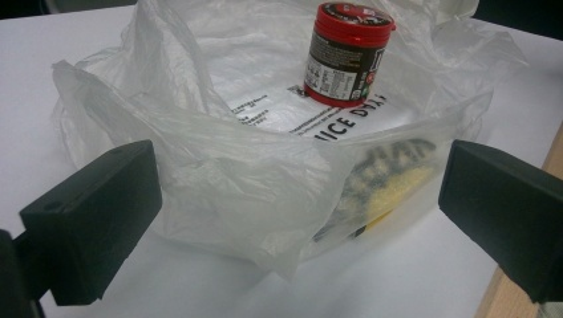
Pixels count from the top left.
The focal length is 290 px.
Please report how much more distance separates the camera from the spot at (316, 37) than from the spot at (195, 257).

3.6 inches

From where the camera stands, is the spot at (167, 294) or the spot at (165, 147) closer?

the spot at (165, 147)

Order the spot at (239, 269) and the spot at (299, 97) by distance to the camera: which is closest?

the spot at (239, 269)

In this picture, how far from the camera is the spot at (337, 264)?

6.1 inches

